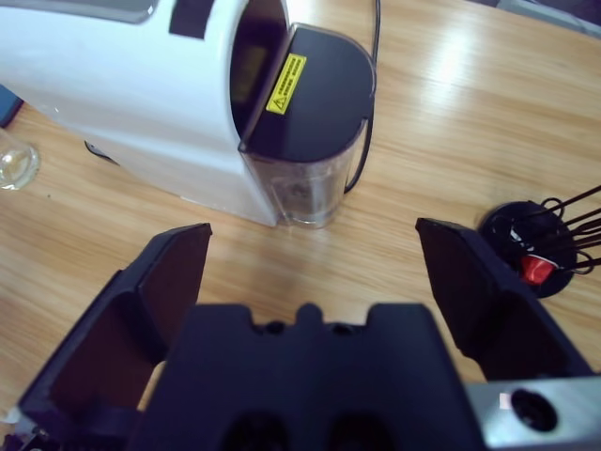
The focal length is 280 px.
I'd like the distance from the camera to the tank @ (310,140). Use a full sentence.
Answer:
The range from the camera to the tank @ (310,140) is 172 mm.
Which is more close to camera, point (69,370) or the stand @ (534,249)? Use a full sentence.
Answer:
Between point (69,370) and the stand @ (534,249), the lens is nearest to point (69,370).
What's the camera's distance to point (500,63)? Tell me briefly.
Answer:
The depth at point (500,63) is 379 mm.
